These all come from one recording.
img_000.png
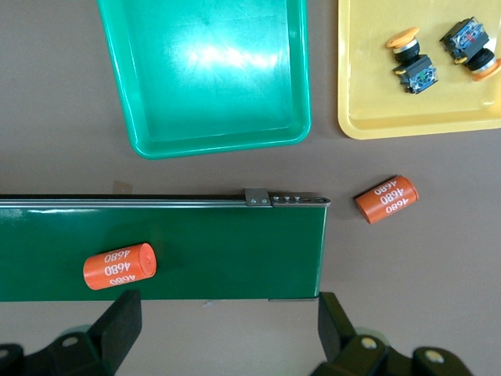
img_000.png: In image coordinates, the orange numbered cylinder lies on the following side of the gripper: left.
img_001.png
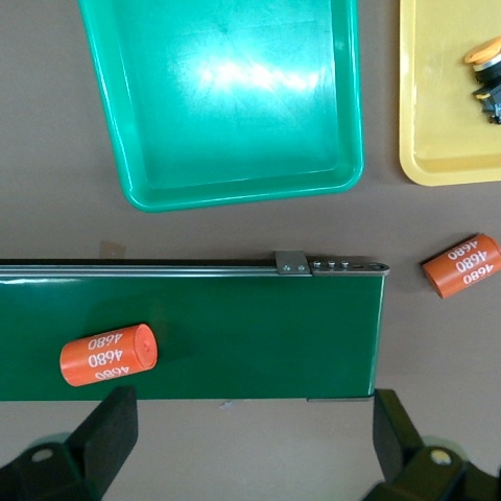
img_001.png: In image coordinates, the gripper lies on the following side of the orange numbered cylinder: right.
